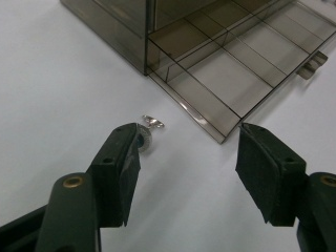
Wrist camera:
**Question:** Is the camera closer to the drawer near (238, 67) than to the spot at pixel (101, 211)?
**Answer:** No.

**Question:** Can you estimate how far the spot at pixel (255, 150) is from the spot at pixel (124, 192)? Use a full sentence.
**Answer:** The real-world distance between the spot at pixel (124, 192) and the spot at pixel (255, 150) is approximately 0.049m.

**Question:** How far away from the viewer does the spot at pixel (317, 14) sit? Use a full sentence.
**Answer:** The spot at pixel (317, 14) is at a depth of 0.270m.

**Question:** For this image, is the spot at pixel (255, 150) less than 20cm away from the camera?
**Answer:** Yes.

